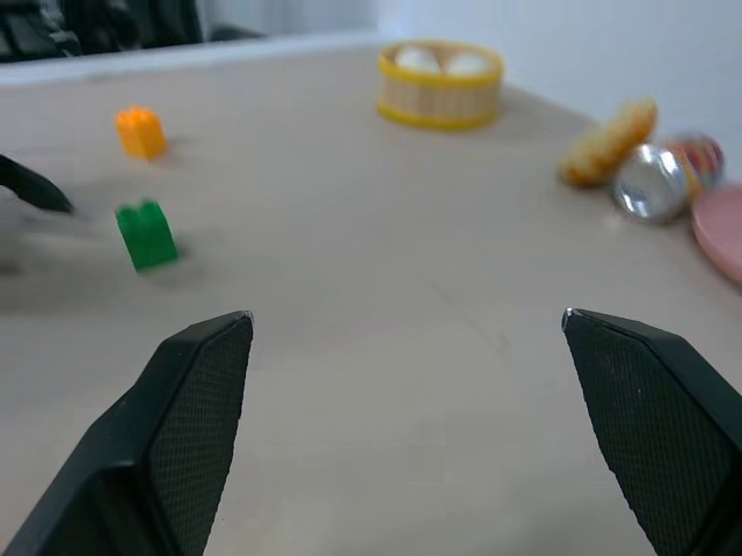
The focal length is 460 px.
Which is the more distant of the orange-yellow cube located at (143,132) and the green cube located at (147,235)?
The orange-yellow cube
How wide is the orange-yellow cube located at (143,132) where the fingers would close on it, in centimetres? Say it as you would aloud.
Four centimetres
